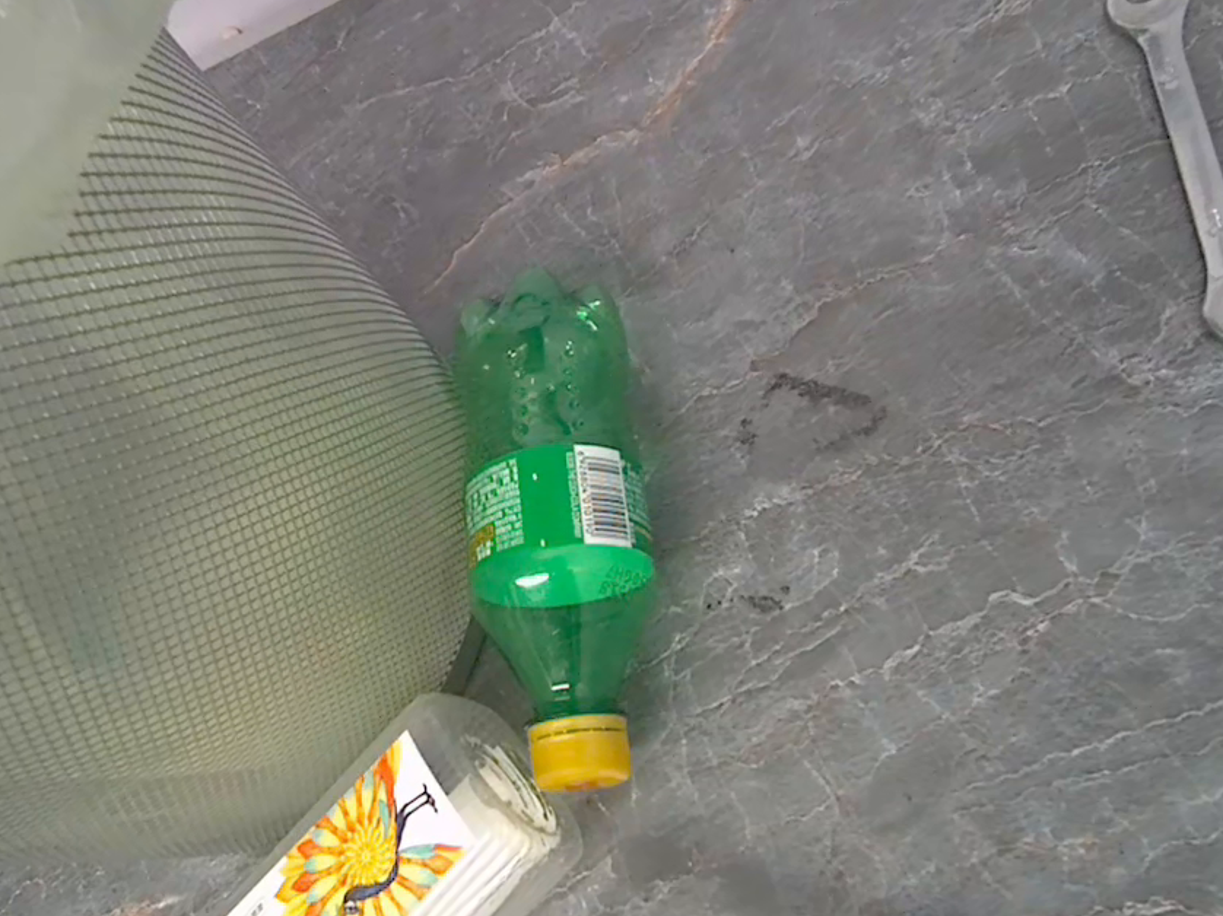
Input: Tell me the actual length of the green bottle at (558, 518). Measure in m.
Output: 0.167
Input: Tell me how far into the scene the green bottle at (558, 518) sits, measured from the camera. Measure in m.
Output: 0.305
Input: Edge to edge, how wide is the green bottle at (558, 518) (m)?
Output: 0.057
